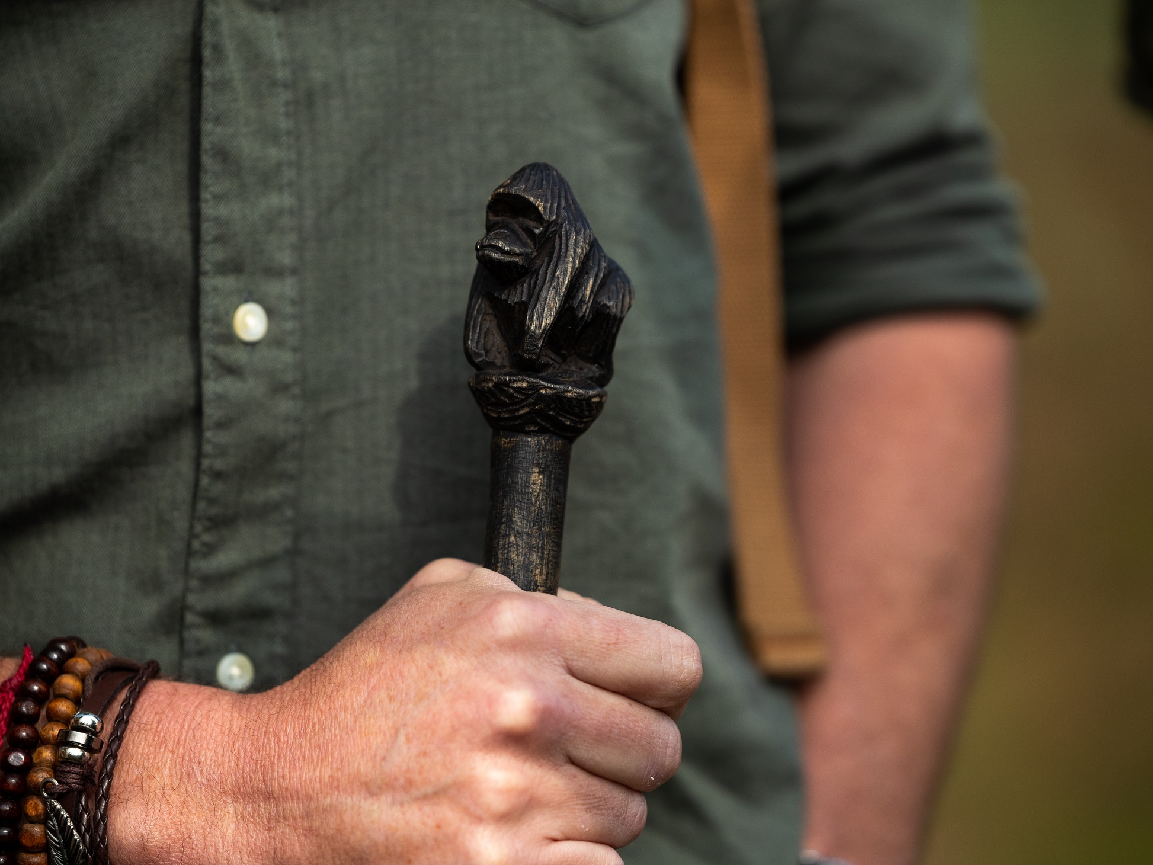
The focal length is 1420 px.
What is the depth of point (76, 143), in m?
0.42
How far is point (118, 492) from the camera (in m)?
0.43
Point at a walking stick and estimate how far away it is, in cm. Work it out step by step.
Pixel: (537, 361)
Opposite edges: (529, 590), (548, 166)
Span in the image = sqrt((548 - 529)**2 + (590 - 166)**2) = 424 px
True span ~ 11.3 cm
Distance = focal length * true span / span in the image = 1420 * 11.3 / 424 = 37.8 cm
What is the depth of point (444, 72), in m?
0.45
